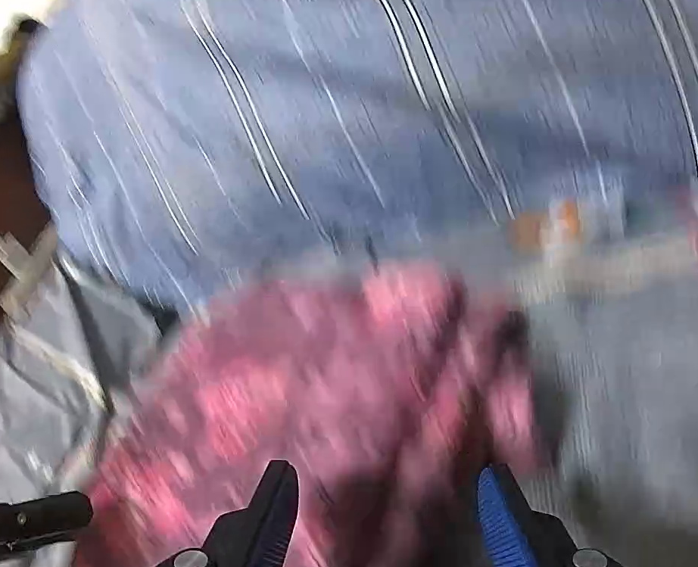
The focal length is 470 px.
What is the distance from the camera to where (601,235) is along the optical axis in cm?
22.0

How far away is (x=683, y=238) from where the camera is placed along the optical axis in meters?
0.184

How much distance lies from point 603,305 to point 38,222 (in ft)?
2.385

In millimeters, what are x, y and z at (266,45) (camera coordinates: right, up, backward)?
(-64, 184, -321)

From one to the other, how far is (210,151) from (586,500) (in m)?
0.382

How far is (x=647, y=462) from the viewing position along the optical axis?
122mm

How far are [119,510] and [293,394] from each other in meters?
0.127

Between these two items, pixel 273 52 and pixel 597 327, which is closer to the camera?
pixel 597 327

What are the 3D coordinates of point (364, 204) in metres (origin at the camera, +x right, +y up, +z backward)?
(0.011, 0.061, -0.355)

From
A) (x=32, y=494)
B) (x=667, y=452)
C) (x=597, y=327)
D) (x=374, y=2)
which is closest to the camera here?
(x=667, y=452)

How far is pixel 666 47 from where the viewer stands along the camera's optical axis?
194 millimetres

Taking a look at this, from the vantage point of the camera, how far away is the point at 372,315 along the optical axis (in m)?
0.203

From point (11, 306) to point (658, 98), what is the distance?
737 mm

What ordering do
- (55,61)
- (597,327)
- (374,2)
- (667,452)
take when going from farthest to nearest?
(55,61)
(374,2)
(597,327)
(667,452)

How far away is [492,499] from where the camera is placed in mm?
96

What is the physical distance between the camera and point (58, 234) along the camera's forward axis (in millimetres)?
562

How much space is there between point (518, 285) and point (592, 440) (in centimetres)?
9.8

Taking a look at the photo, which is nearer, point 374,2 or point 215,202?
point 374,2

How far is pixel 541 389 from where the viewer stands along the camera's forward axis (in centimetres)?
16.8

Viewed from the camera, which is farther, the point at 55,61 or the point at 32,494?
the point at 55,61

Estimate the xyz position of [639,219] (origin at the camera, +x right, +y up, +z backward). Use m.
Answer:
(0.153, 0.039, -0.214)

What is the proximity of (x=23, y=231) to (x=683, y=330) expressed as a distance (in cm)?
76.9

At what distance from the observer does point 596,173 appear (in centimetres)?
26.1
